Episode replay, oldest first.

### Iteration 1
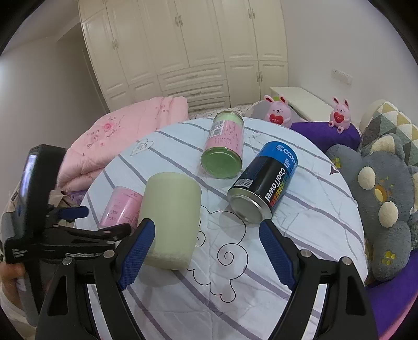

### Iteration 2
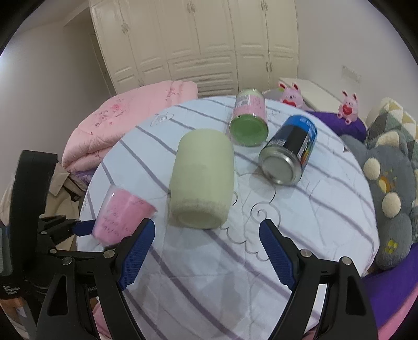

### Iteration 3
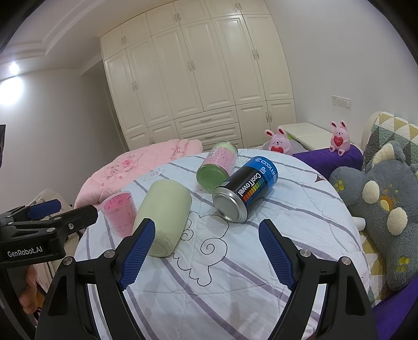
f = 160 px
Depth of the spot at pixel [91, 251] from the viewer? 232 mm
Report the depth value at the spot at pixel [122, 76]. 1651 mm
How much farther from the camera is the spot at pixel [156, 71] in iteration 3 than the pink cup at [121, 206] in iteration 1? 1441 mm
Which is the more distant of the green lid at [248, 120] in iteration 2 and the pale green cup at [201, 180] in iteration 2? the green lid
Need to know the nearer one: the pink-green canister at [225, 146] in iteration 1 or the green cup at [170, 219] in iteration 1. the green cup
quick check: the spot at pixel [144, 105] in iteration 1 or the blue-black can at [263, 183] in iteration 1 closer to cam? the blue-black can at [263, 183] in iteration 1
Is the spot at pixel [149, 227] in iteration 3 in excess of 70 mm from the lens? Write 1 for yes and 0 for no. 1
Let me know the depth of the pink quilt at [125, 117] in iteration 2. 848 mm
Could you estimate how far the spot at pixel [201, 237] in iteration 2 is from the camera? 182 mm
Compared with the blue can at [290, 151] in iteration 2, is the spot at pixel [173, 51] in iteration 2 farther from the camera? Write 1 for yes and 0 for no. 1
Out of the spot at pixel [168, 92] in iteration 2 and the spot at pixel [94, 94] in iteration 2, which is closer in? the spot at pixel [168, 92] in iteration 2
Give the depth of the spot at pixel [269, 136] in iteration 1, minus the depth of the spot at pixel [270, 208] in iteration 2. 140 mm
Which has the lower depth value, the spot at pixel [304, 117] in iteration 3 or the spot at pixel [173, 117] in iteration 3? the spot at pixel [304, 117] in iteration 3
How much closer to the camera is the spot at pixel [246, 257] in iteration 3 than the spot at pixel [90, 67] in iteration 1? 1856 mm
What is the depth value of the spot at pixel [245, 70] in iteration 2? 1565 mm
